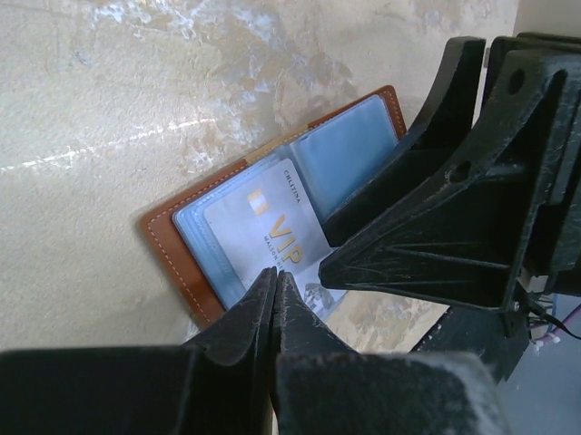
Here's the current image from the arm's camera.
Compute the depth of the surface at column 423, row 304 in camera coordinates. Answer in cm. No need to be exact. Roughly 28 cm.
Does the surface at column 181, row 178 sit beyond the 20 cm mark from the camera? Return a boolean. false
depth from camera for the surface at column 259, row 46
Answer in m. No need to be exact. I'd say 0.18 m.
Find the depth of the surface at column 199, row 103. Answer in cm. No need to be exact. Somewhere near 16 cm.
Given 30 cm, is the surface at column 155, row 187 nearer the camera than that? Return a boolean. true
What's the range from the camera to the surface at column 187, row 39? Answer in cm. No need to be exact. Its depth is about 16 cm.
